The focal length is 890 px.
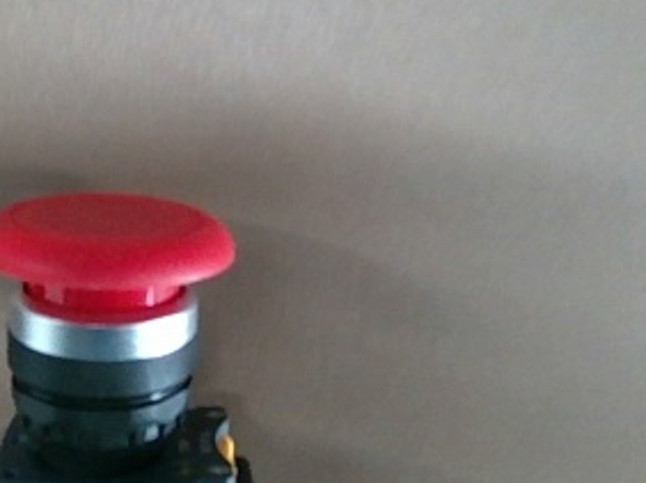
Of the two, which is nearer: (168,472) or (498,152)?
(168,472)

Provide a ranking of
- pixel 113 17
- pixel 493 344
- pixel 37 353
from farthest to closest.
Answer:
1. pixel 493 344
2. pixel 113 17
3. pixel 37 353

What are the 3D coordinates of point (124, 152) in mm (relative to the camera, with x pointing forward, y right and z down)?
(160, -37, -16)

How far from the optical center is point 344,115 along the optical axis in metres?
0.16

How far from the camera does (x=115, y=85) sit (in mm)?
157

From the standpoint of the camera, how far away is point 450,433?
7.03 inches

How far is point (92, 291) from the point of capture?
132 mm

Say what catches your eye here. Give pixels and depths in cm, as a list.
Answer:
- red button [108,241]: 13.2 cm

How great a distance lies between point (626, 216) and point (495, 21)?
0.142 feet

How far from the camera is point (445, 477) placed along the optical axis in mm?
180

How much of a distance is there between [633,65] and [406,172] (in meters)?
0.04

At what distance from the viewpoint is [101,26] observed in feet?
0.51

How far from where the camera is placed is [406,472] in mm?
179

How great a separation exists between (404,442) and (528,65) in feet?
0.24

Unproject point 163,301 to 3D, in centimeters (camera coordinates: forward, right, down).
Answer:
(13.9, -2.5, 0.9)

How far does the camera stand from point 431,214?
169 mm

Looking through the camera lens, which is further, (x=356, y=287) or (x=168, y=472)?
(x=356, y=287)

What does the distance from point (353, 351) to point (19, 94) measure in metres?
0.08
